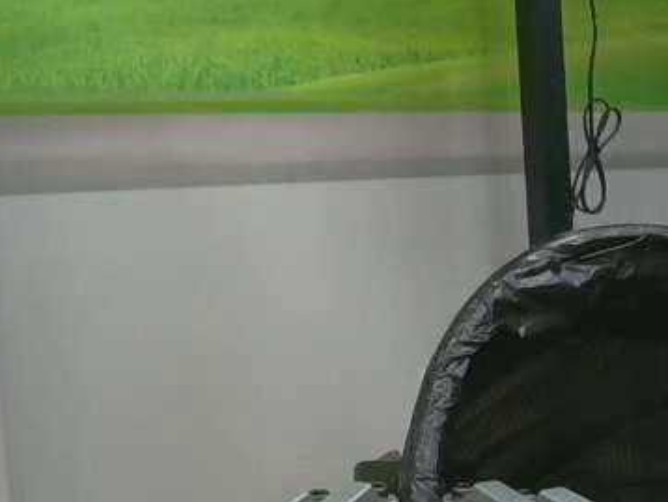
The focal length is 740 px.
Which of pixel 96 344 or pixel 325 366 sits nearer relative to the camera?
pixel 96 344

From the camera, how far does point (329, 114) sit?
0.94 m

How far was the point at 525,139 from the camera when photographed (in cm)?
89.3

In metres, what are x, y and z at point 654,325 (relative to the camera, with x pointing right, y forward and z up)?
(0.121, 0.269, -0.028)

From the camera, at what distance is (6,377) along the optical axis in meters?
0.81

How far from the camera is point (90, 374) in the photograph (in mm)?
844

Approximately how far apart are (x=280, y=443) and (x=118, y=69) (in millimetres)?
482

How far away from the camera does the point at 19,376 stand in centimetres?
82.1

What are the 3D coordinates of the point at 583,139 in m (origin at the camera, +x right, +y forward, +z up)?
(0.359, 1.050, 0.160)

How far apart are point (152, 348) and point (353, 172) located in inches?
13.01

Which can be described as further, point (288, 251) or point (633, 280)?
point (288, 251)

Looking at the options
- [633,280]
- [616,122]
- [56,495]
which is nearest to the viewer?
[633,280]

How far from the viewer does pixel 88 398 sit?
842mm

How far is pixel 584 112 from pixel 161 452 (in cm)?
74.3

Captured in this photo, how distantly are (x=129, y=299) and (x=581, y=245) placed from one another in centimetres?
68.7

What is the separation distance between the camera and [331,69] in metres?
0.94

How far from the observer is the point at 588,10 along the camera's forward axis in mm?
1068

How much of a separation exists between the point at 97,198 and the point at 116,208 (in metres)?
0.02

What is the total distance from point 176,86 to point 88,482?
470 mm

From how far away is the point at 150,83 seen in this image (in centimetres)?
87.5

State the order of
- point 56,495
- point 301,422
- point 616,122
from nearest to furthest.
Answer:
1. point 56,495
2. point 301,422
3. point 616,122

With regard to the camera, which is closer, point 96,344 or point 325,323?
point 96,344

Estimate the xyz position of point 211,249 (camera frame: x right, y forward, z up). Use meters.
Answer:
(-0.145, 0.890, 0.001)
